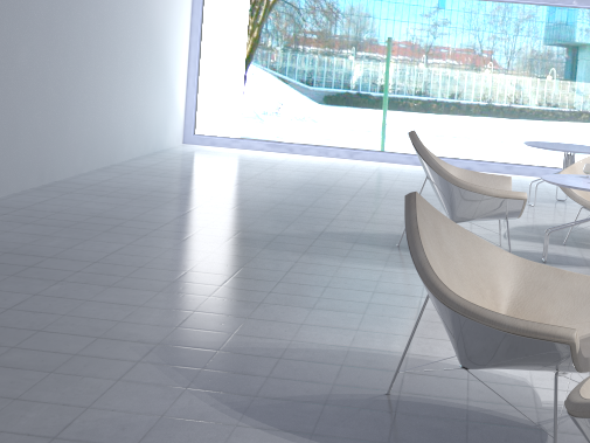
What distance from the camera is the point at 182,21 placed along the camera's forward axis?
1140 centimetres

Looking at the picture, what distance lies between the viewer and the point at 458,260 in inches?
148

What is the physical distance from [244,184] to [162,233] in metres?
2.52

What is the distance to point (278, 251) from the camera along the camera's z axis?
6.26 meters

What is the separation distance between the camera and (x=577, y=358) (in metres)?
3.14

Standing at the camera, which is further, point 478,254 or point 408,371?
point 408,371

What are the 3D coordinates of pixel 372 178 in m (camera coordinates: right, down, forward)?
(0.76, -0.42, 10.10)

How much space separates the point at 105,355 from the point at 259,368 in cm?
59

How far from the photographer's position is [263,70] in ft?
43.7

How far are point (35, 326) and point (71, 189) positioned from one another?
3739mm

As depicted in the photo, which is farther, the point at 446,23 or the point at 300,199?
the point at 446,23

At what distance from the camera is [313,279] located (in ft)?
18.3

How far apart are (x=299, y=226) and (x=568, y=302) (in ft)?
11.5

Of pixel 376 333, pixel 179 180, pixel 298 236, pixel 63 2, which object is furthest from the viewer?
pixel 179 180

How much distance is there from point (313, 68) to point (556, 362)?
10.3 metres

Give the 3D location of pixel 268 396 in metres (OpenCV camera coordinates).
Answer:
(-0.09, 0.62, 3.73)

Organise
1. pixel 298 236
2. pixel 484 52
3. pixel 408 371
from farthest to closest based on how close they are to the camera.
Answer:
1. pixel 484 52
2. pixel 298 236
3. pixel 408 371

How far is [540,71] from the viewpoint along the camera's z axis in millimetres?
12721

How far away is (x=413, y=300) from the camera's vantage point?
528 centimetres

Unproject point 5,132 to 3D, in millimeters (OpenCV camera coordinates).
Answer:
(-2031, -629, 7404)

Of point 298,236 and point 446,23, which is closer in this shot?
point 298,236

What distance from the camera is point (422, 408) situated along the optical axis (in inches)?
146

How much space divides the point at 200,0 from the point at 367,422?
882 centimetres
